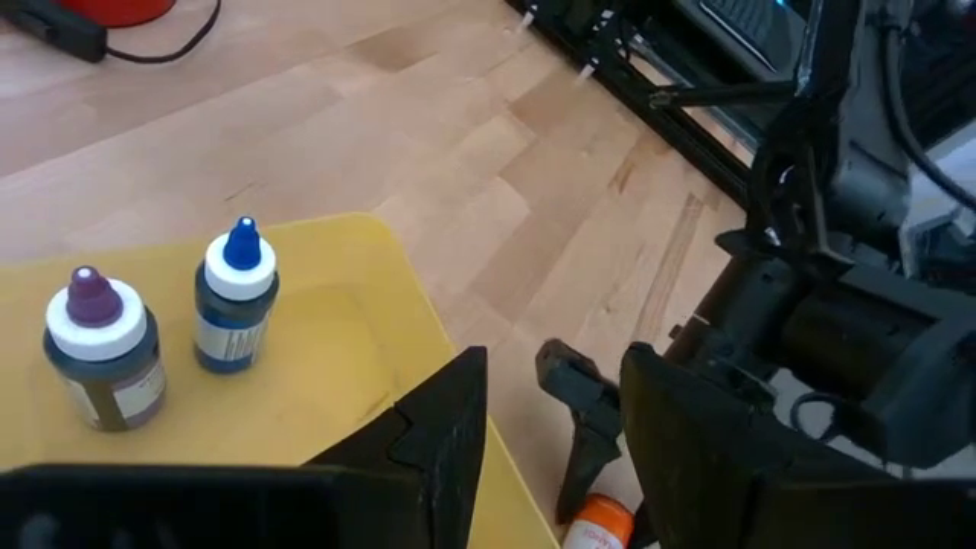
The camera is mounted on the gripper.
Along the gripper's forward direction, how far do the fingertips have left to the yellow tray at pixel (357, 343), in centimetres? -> 18.9 cm
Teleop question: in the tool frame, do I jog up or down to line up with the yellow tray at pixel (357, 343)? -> Down
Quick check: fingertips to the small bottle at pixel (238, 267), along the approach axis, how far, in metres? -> 0.098 m
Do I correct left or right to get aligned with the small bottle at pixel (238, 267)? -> Left
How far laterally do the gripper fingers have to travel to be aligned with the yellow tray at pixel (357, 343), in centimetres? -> Left by 9.8 cm
